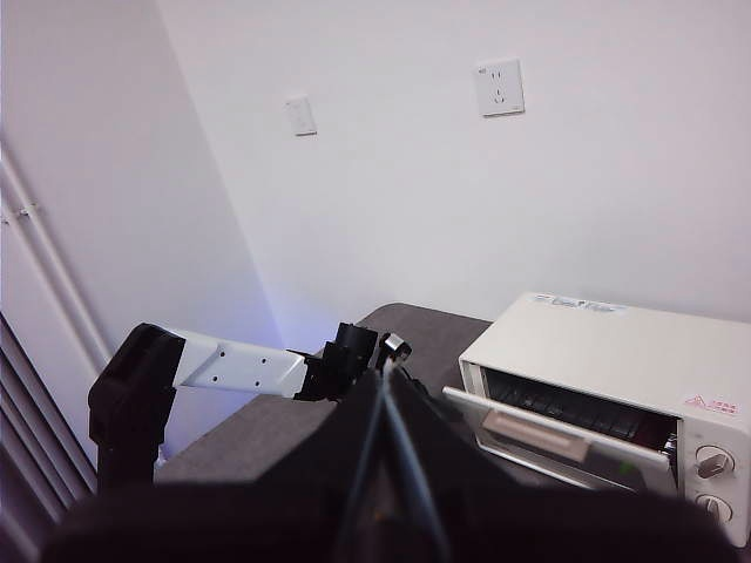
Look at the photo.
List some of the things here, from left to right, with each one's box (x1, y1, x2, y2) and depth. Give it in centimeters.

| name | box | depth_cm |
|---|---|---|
| white pipe | [1, 155, 111, 373] | 145.1 |
| white wall switch | [285, 96, 317, 136] | 124.2 |
| white toaster oven | [444, 293, 751, 547] | 63.9 |
| white wall switch | [474, 60, 525, 116] | 90.3 |

